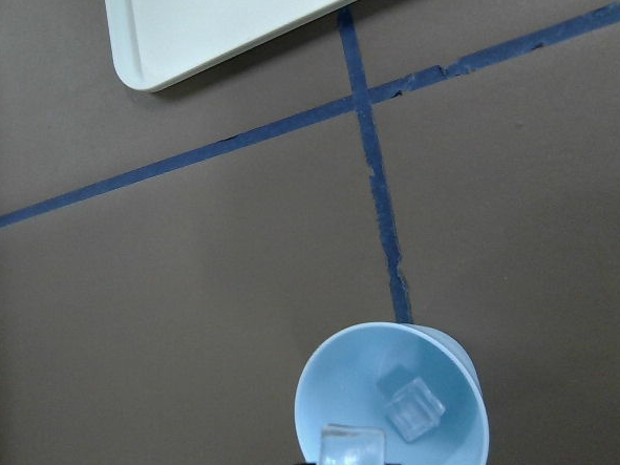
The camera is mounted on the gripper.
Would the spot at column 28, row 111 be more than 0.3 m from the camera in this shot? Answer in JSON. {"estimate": true}
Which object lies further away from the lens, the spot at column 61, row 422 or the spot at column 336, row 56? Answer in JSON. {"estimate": "spot at column 61, row 422"}
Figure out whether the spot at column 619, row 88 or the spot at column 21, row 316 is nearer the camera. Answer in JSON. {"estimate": "spot at column 619, row 88"}
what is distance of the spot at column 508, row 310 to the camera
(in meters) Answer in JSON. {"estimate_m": 0.249}
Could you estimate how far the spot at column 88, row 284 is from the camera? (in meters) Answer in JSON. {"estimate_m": 0.369}
